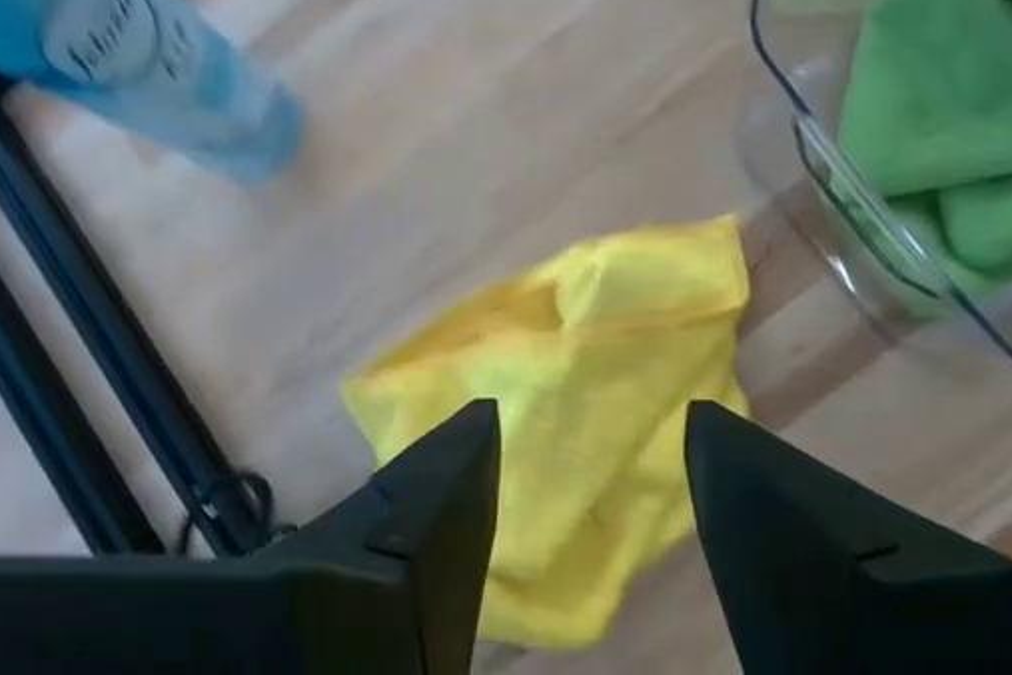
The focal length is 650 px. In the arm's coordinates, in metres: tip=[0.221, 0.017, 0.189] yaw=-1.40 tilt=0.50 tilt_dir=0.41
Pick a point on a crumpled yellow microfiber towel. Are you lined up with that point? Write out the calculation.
Crumpled yellow microfiber towel: at (557, 384)
Spot straight below the gripper: (617, 418)
Error right in the picture ≈ -0.024 m
Error up in the picture ≈ 0.014 m
Picture right, in the arm's axes = (cos(yaw), sin(yaw)) = (cos(-1.40), sin(-1.40)) = (0.170, -0.985)
Picture up, in the arm's axes = (-sin(yaw), cos(yaw)) = (0.985, 0.170)
Move = error right × picture right + error up × picture up = -0.024 × (0.170, -0.985) + 0.014 × (0.985, 0.170) = (0.010, 0.026) m
New position = tip + move = (0.221, 0.017) + (0.010, 0.026) = (0.231, 0.043) m
Distance to move = √(0.010² + 0.026²) = 0.028 m
Lined up (within 0.02 m)? 0.028 ≥ 0.02, so no
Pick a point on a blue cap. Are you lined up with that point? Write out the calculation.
Blue cap: at (140, 46)
Spot straight below the gripper: (617, 418)
Error right in the picture ≈ -0.175 m
Error up in the picture ≈ 0.141 m
Picture right, in the arm's axes = (cos(yaw), sin(yaw)) = (cos(-1.40), sin(-1.40)) = (0.170, -0.985)
Picture up, in the arm's axes = (-sin(yaw), cos(yaw)) = (0.985, 0.170)
Move = error right × picture right + error up × picture up = -0.175 × (0.170, -0.985) + 0.141 × (0.985, 0.170) = (0.109, 0.196) m
New position = tip + move = (0.221, 0.017) + (0.109, 0.196) = (0.330, 0.213) m
Distance to move = √(0.109² + 0.196²) = 0.224 m
Lined up (within 0.02 m)? 0.224 ≥ 0.02, so no
